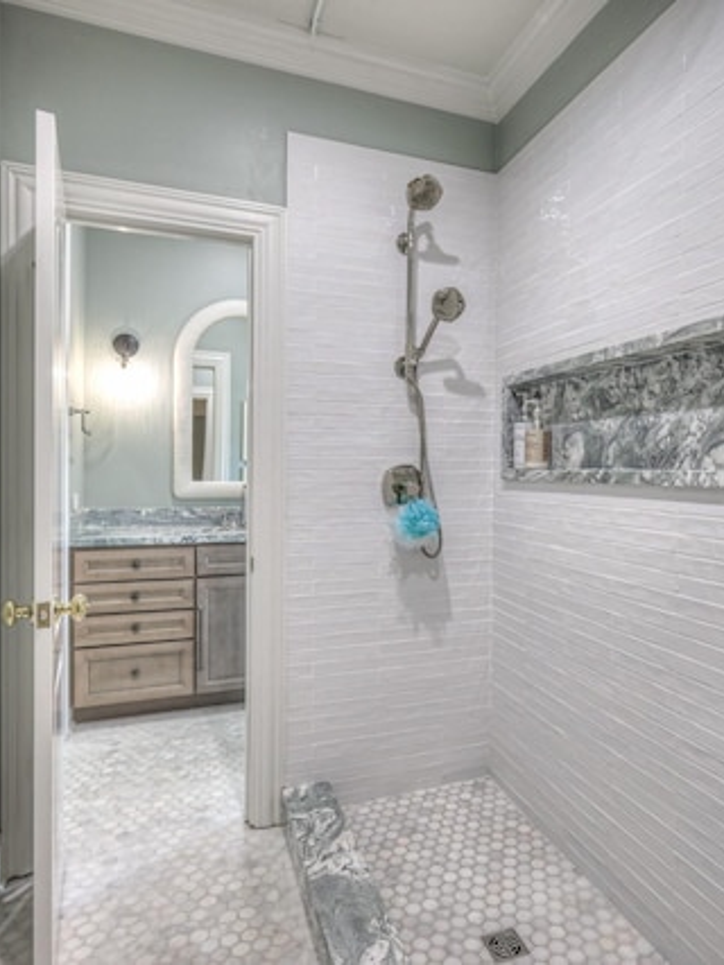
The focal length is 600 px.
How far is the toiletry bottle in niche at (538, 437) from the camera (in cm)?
205.1
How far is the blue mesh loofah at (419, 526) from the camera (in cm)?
210.0
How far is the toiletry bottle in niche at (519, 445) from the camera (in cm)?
214.6
